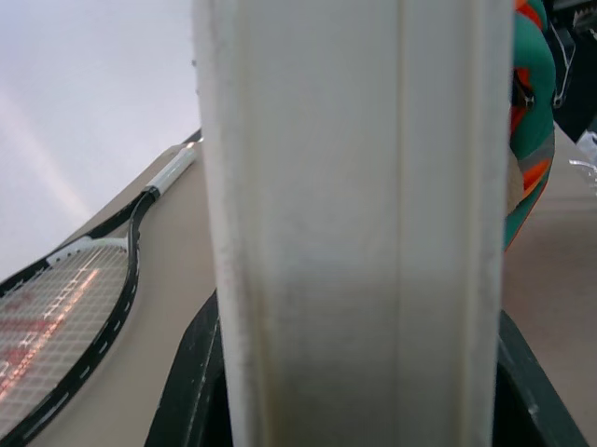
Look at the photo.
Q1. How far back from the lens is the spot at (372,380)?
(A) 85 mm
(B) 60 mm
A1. B

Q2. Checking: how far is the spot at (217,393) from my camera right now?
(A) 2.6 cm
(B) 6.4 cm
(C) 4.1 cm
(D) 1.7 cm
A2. B

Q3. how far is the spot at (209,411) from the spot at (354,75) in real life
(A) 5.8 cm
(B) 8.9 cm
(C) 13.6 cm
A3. A

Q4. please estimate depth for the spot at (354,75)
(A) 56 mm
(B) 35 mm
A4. A

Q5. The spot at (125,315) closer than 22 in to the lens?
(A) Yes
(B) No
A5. A

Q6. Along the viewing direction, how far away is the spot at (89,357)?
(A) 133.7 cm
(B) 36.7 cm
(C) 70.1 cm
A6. B

